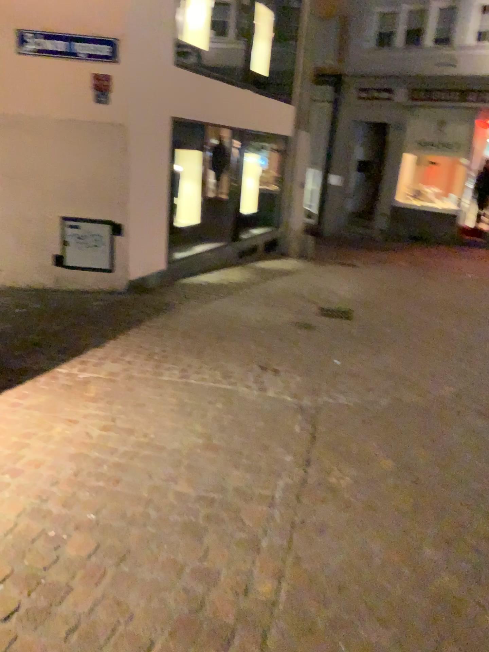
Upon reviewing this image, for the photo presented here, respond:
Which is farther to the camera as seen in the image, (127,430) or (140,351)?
(140,351)

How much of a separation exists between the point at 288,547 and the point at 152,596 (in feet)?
1.80

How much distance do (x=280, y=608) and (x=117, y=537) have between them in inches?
25.2

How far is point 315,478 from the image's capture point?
2.52 m

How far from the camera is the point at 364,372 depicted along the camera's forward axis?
13.4 feet

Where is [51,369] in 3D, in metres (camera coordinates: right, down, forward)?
(-1.29, 0.34, 3.61)

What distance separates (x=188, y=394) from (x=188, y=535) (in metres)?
1.40

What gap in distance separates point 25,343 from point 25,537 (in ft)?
7.79

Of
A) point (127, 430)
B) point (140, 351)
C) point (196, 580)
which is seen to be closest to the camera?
point (196, 580)

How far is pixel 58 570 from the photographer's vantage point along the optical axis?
1771mm

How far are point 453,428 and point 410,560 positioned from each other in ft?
4.46

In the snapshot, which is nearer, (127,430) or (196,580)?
(196,580)

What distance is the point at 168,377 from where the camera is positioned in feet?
11.9

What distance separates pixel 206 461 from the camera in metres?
2.58

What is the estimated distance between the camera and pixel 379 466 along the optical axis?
2672mm

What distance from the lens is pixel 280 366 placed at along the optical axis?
4070 mm

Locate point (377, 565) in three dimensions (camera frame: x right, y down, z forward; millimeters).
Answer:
(479, 884, 1937)

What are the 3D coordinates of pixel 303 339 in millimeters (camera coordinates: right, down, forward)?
(535, 179, 4852)

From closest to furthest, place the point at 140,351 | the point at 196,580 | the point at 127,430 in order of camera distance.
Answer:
the point at 196,580 < the point at 127,430 < the point at 140,351

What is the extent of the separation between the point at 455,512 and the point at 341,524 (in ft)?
1.70

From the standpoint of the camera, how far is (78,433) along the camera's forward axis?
2.74 metres

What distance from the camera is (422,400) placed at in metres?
3.59
